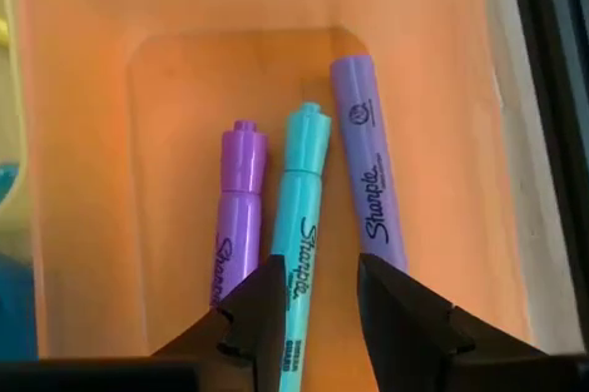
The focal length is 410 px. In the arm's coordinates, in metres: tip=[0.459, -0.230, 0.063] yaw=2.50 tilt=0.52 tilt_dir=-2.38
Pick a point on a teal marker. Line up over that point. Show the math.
Teal marker: pixel (295, 243)
Going straight down, the gripper lands at: (295, 269)
Error right in the image: about 0.000 m
Error up in the image: about 0.010 m
Image right, in the arm's axes = (cos(yaw), sin(yaw)) = (cos(2.50), sin(2.50)) = (-0.801, 0.598)
Image up, in the arm's axes = (-sin(yaw), cos(yaw)) = (-0.598, -0.801)
Move = error right * image right + error up * image up = 0.000 * (-0.801, 0.598) + 0.010 * (-0.598, -0.801) = (-0.006, -0.008) m
Goal = tip + move = (0.459, -0.230) + (-0.006, -0.008) = (0.453, -0.238) m
Distance to move = sqrt((-0.006)^2 + (-0.008)^2) = 0.010 m
Lined up before the move (within 0.02 m)? 0.010 < 0.02, so yes
